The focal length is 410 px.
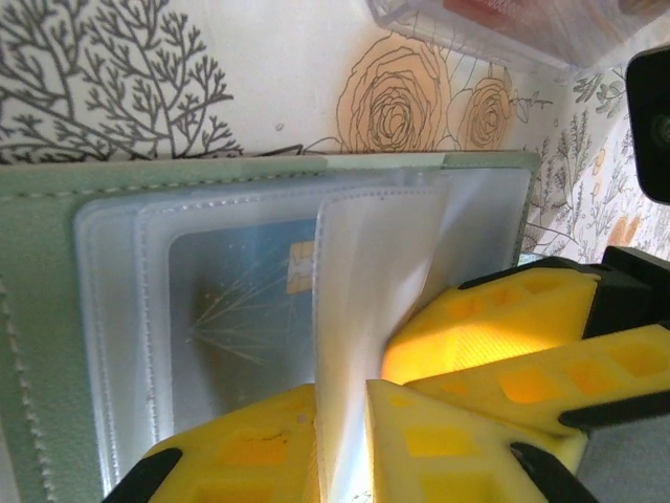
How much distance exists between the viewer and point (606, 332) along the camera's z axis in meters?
0.12

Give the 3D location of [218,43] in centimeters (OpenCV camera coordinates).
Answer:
(-1.9, -3.4, 6.5)

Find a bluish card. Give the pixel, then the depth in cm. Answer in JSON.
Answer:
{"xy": [246, 303], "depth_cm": 8.6}

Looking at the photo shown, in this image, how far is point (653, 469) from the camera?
73mm

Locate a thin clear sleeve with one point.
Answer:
[377, 272]

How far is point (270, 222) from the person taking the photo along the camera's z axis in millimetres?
83

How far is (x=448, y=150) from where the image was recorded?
0.12 metres

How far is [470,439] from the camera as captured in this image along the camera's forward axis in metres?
0.07

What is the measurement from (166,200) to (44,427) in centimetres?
4.3

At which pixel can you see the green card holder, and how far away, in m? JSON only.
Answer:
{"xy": [42, 346], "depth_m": 0.063}

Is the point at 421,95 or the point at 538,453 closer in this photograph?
the point at 538,453

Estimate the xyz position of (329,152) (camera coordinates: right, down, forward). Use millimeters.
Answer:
(-2, -22, 88)

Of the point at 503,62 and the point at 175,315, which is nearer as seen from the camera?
the point at 175,315

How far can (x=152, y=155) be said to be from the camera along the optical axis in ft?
0.21

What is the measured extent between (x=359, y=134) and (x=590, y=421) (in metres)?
0.07

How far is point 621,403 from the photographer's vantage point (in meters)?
0.07

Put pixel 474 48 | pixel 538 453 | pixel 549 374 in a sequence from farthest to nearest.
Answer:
pixel 474 48, pixel 549 374, pixel 538 453

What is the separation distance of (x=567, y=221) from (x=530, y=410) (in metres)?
0.16

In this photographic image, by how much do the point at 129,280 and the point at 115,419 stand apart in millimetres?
28

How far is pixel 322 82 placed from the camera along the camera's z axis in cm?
8.1
